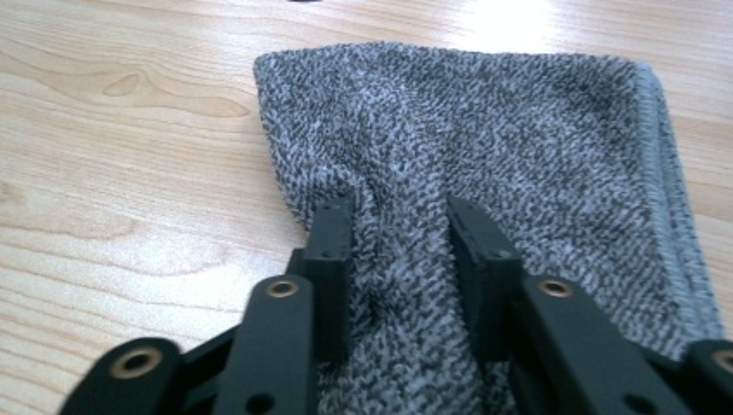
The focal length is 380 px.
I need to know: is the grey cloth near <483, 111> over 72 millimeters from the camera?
yes
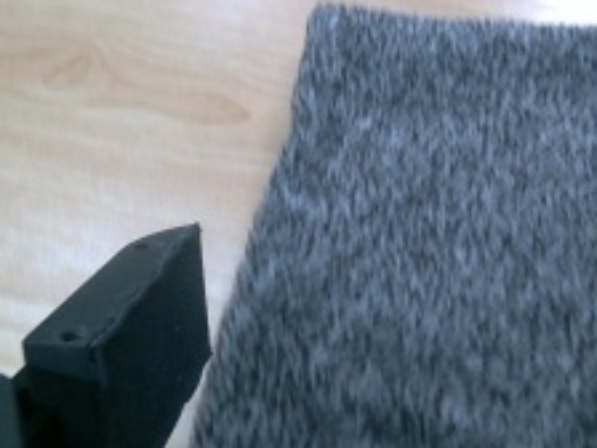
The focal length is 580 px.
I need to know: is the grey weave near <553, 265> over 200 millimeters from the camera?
no
